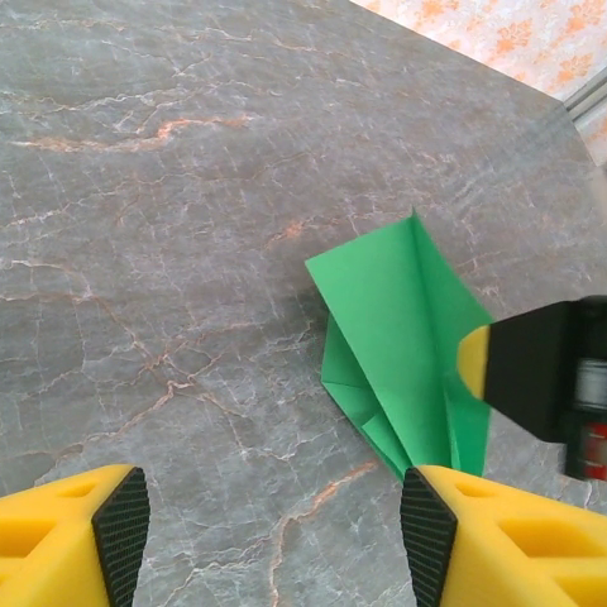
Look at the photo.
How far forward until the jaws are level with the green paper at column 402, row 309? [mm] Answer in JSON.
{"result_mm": 197}
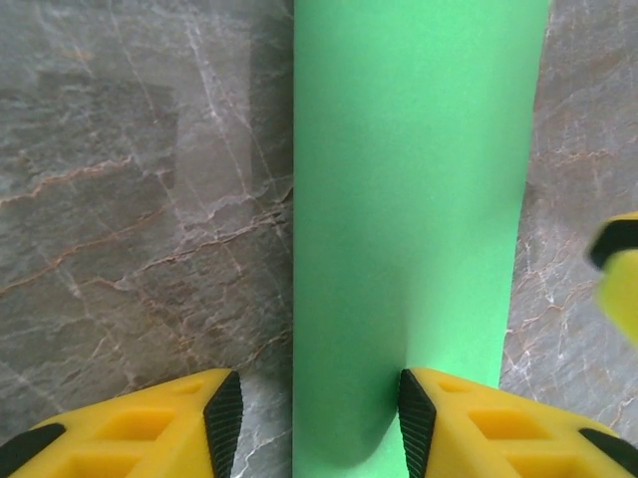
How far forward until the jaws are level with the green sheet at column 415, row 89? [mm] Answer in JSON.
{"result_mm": 20}
